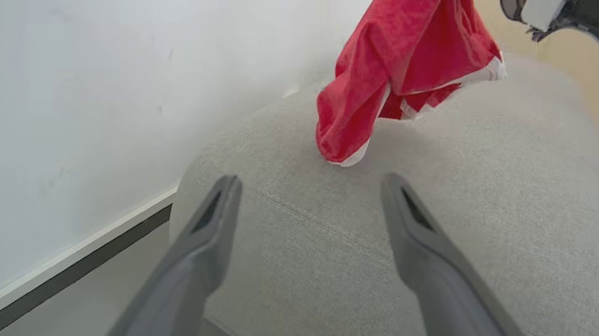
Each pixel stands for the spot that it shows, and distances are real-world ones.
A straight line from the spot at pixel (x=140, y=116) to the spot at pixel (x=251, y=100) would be 32.0 centimeters long.
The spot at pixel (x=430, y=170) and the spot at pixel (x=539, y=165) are 15.8 centimeters apart.
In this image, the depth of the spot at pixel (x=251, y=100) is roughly 86.8 centimeters.
